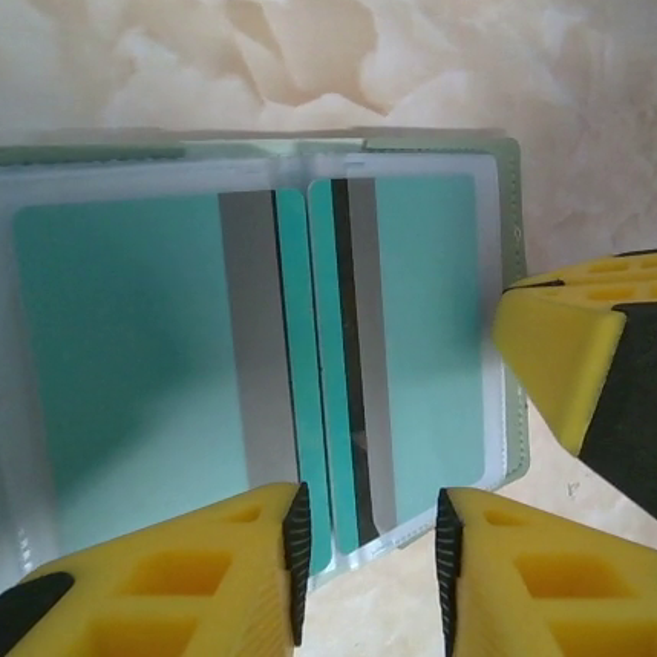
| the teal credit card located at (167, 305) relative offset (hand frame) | left: 3.7 cm, up: 2.3 cm, forward: 2.7 cm |
